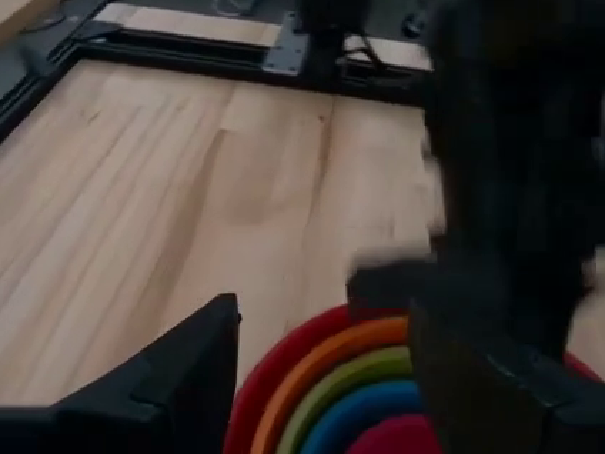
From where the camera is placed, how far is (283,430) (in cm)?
27.2

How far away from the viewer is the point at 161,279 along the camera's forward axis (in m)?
0.438

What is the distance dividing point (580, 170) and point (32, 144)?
0.575m

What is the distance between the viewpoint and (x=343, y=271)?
457 mm

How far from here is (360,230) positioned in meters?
0.495

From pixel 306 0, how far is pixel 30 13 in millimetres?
454

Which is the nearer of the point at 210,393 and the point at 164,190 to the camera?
the point at 210,393

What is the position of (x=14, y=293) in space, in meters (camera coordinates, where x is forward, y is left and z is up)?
(0.416, 0.266, -0.061)

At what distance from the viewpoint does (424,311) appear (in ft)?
0.325

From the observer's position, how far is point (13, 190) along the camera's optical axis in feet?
1.644

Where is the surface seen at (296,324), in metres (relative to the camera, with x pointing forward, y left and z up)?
(0.416, 0.006, -0.088)

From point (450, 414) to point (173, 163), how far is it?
507mm

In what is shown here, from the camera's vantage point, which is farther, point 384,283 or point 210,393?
point 384,283

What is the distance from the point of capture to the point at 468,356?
0.258 feet

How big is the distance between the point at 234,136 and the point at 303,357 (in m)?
0.363

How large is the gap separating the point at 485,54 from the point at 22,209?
1.581 ft

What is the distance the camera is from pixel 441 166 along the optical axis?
0.219 m

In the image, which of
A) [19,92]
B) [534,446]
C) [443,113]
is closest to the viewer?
[534,446]

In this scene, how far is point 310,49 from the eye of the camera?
2.146ft

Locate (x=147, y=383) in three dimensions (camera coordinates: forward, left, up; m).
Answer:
(0.062, 0.021, -0.022)

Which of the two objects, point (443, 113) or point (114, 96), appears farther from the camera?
point (114, 96)

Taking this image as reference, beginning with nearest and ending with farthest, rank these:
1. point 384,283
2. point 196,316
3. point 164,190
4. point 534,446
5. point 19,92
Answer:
point 534,446
point 196,316
point 384,283
point 164,190
point 19,92

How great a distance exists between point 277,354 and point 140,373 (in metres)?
0.230
